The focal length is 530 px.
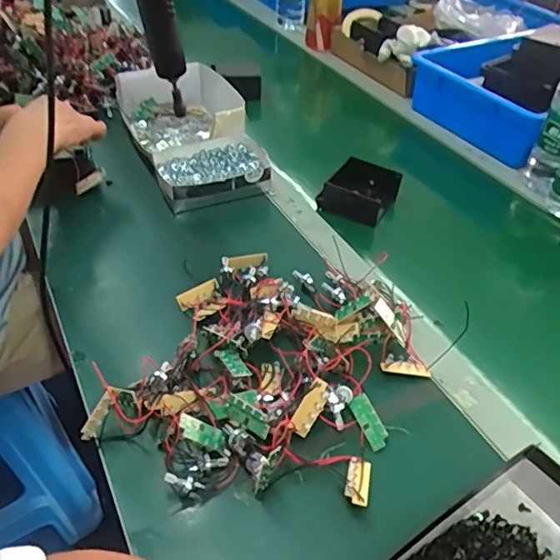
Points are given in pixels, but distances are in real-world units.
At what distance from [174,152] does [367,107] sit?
543mm

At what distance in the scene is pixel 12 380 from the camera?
2.447 ft

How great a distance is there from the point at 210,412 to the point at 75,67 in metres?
0.726

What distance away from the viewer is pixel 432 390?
493 millimetres

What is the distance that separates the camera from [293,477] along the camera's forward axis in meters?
0.426

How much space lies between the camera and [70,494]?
1.048 m

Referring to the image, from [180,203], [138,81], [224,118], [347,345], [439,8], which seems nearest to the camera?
[347,345]

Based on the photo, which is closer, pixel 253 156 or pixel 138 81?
pixel 253 156

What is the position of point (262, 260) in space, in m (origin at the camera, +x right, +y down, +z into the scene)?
(-0.020, -0.023, 0.608)

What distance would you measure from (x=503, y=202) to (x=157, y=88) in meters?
0.575

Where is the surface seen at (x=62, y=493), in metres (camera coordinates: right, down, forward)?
(-0.424, 0.416, 1.029)

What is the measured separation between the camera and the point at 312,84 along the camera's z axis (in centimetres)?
122.2

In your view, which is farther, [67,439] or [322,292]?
[67,439]

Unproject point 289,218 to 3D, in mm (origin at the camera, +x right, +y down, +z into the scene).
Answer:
(13, -82, 707)

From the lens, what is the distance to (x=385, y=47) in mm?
994

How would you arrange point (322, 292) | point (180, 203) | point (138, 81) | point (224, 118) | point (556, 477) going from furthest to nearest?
point (138, 81), point (224, 118), point (180, 203), point (322, 292), point (556, 477)

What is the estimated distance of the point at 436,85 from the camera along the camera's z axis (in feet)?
2.875

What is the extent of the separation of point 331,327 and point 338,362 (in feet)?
0.109

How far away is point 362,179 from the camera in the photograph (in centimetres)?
75.5

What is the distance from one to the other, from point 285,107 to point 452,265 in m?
0.746

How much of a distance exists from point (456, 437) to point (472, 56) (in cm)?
76.6

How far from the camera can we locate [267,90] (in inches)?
55.32

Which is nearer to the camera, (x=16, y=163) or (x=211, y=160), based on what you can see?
(x=16, y=163)
